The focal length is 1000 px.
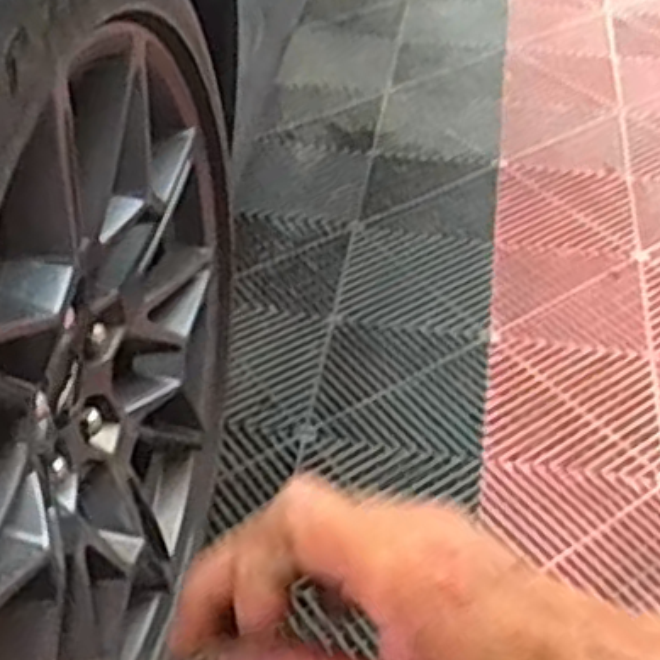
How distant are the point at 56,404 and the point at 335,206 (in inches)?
31.91

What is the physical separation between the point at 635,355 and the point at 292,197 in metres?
0.547

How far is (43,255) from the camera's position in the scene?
1.952 feet

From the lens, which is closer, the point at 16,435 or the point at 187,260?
the point at 16,435

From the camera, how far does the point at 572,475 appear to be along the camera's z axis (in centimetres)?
109.6

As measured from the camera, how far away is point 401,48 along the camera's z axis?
190.1cm

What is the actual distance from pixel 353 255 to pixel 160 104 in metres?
0.636

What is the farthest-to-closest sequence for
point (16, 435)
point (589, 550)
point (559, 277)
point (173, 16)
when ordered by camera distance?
point (559, 277) > point (589, 550) > point (173, 16) > point (16, 435)

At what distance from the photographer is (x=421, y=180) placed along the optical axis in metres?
1.534

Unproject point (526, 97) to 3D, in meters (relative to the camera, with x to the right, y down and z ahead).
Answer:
(0.340, -0.401, 1.701)

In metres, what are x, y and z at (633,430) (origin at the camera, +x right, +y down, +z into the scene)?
(0.348, 0.114, 1.149)

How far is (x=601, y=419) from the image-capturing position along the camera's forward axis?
1.157m

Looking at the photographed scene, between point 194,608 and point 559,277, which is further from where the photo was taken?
point 559,277

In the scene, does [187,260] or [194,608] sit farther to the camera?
[187,260]

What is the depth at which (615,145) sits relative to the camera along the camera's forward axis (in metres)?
1.629

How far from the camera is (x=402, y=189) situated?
1.512m

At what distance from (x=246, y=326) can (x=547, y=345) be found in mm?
379

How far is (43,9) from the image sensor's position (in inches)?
20.23

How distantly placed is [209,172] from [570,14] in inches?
52.86

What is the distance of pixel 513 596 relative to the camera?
307 mm

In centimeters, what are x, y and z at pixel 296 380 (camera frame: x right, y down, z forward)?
(-4.0, 6.0, 119.5)

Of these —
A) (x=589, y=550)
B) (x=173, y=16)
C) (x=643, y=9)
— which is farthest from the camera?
(x=643, y=9)

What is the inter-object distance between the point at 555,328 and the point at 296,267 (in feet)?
1.165
